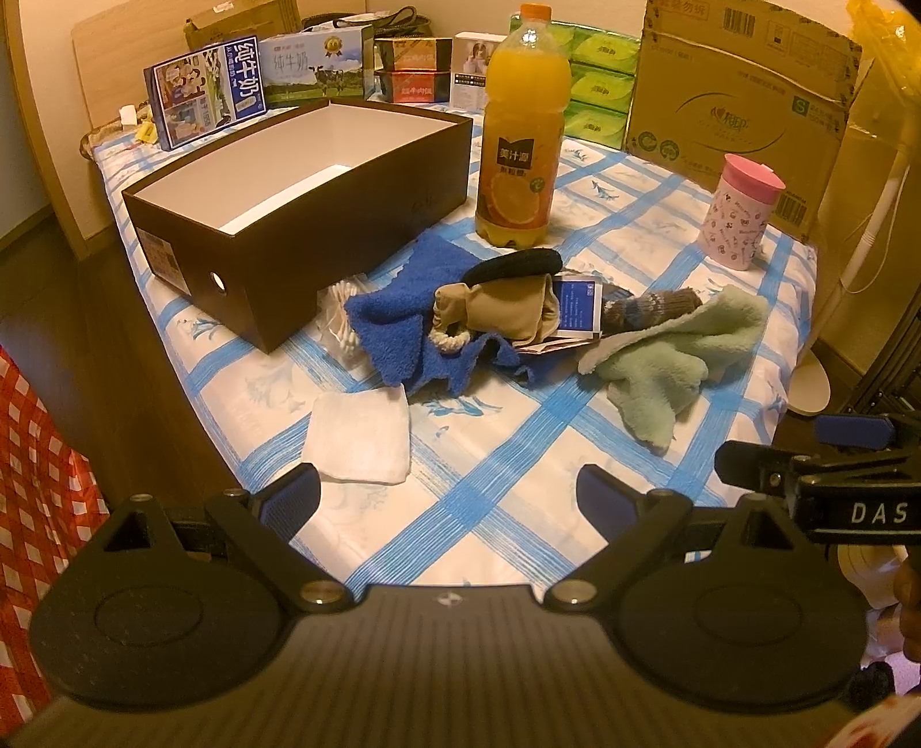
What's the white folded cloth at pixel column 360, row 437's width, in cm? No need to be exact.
8 centimeters

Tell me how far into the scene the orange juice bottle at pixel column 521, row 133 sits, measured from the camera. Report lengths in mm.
381 millimeters

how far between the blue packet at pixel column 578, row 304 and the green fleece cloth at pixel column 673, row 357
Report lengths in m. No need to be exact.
0.09 meters

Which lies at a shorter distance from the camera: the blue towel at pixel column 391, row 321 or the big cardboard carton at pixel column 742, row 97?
the blue towel

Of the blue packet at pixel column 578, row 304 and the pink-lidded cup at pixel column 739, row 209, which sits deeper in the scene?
the pink-lidded cup

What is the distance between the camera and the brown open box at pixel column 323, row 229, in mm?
342 millimeters

